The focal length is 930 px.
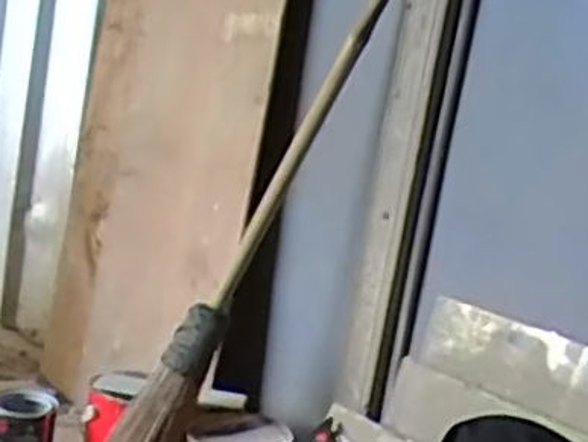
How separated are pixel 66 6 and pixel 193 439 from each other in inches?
54.22

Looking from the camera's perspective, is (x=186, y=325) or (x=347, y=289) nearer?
(x=186, y=325)

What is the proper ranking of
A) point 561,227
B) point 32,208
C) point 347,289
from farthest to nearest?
1. point 32,208
2. point 347,289
3. point 561,227

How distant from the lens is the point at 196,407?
132.0 centimetres

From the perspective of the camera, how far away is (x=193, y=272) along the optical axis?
154.9 cm

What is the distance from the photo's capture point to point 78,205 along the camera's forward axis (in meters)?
1.84

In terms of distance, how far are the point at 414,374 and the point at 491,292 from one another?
154 mm

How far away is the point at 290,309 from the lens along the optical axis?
4.633ft

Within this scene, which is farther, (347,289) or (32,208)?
(32,208)

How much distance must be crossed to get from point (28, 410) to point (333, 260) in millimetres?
512

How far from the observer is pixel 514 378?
1168 mm

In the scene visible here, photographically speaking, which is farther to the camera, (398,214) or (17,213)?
(17,213)

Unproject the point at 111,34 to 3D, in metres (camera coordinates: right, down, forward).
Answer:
(-0.377, -0.386, 1.906)

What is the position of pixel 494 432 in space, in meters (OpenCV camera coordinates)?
(0.116, 0.123, 0.542)

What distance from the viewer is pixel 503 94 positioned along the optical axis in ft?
4.14

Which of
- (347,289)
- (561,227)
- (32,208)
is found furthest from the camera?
(32,208)

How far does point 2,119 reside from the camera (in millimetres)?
2449

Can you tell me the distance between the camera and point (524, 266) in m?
1.24

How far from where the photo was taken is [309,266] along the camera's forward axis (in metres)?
1.41

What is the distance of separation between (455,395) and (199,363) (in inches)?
14.34

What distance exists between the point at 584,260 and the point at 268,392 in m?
0.51

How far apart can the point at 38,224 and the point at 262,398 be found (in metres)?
1.08

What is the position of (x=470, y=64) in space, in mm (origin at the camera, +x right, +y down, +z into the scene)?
(238, -212, 1270)
